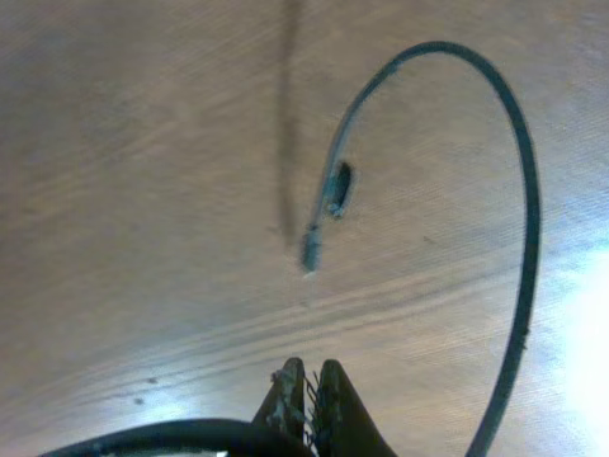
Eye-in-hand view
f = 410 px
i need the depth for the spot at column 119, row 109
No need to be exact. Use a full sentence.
The distance from the camera to the spot at column 119, row 109 is 11 inches.
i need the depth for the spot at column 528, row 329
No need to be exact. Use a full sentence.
The distance from the camera to the spot at column 528, row 329 is 10 inches.
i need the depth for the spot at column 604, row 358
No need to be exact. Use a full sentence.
The distance from the camera to the spot at column 604, row 358 is 10 inches.
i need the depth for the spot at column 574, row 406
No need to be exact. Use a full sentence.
The distance from the camera to the spot at column 574, row 406 is 10 inches.
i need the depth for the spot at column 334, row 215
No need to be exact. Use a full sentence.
The distance from the camera to the spot at column 334, row 215 is 11 inches.
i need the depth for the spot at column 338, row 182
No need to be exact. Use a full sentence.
The distance from the camera to the spot at column 338, row 182 is 10 inches.
